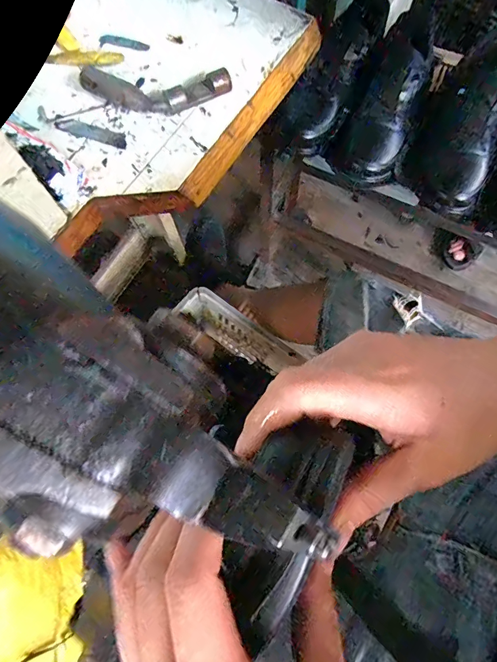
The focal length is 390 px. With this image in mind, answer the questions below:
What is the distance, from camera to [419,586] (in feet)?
1.333

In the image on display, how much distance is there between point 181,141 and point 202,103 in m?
0.053

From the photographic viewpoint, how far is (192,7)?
491 mm

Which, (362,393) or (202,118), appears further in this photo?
(202,118)

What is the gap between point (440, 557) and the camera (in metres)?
0.409

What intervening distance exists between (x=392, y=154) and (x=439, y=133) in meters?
0.067

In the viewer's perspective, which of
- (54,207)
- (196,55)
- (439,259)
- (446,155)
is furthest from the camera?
(439,259)

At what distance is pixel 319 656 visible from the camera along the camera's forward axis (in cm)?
16.6

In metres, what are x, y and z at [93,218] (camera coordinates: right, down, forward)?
(-0.163, -0.118, 0.415)

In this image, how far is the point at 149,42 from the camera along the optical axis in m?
0.473

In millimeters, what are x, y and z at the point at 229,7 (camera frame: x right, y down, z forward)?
(-24, -403, 490)

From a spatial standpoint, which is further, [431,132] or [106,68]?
[431,132]

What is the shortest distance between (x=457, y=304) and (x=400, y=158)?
40.0cm

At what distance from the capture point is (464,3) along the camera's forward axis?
1.665 ft

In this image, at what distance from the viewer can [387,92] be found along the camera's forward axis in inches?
22.86

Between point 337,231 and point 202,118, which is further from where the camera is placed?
point 337,231

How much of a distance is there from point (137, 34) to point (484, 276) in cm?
112.3

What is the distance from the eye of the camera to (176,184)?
40.9 cm

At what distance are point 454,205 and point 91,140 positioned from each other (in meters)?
0.485

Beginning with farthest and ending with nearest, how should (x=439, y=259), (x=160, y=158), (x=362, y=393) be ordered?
1. (x=439, y=259)
2. (x=160, y=158)
3. (x=362, y=393)

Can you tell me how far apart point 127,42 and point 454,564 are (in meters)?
0.687

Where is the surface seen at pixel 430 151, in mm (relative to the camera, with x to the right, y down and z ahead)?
(266, -263, 576)

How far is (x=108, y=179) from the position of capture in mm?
410
